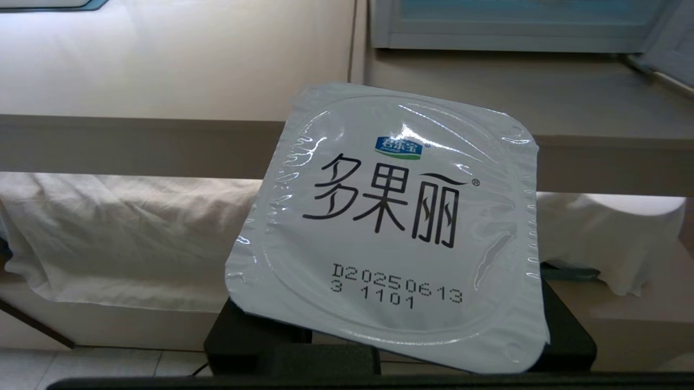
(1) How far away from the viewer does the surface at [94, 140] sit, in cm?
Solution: Somewhere near 41.8cm.
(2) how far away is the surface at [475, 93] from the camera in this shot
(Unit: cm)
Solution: Estimated at 42.7cm.
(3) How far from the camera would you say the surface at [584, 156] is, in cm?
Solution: That's 39.8cm.
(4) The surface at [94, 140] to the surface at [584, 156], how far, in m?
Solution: Roughly 0.569m in a straight line.
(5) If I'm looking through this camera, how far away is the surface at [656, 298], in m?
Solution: That's 0.790m.
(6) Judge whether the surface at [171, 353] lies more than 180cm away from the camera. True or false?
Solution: false
